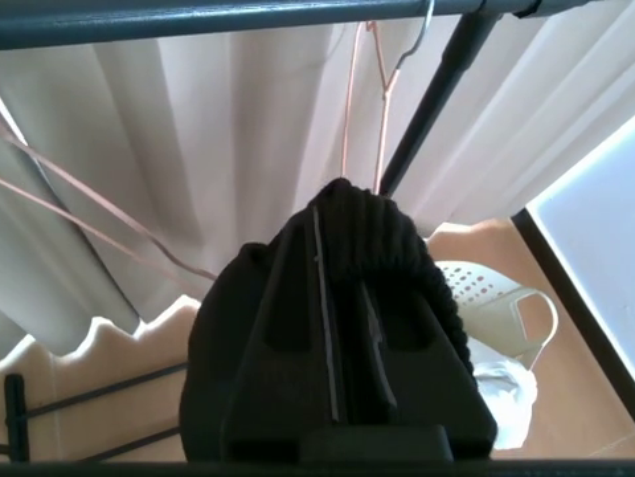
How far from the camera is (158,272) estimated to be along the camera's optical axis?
1078 mm

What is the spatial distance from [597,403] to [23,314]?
1.720m

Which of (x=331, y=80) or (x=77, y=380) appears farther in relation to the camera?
(x=77, y=380)

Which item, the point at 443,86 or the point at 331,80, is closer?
the point at 443,86

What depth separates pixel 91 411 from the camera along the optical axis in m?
1.178

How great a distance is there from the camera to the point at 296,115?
76.0cm

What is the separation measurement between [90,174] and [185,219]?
0.237 meters

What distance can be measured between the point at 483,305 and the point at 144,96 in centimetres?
111.0

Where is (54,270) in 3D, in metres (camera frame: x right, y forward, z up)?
(-0.576, 0.916, -0.071)

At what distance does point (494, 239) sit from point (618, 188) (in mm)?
459

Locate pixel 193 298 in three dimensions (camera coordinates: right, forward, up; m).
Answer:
(-0.392, 1.349, -0.189)

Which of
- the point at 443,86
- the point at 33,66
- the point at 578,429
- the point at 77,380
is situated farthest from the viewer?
the point at 578,429

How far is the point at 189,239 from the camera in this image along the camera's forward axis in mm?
976

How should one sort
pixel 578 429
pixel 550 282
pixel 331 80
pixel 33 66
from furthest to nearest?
pixel 550 282, pixel 578 429, pixel 331 80, pixel 33 66

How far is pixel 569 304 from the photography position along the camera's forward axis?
62.65 inches

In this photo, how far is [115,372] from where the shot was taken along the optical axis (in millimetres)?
1236

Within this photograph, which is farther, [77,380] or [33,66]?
[77,380]

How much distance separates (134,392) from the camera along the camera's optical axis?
1.221m

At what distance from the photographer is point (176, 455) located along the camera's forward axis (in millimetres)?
1155

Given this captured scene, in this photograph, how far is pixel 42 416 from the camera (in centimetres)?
114.9

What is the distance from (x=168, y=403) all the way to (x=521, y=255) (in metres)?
1.370

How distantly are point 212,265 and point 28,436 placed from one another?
68.9 centimetres

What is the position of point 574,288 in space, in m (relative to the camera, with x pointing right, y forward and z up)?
(0.913, 1.563, -0.176)
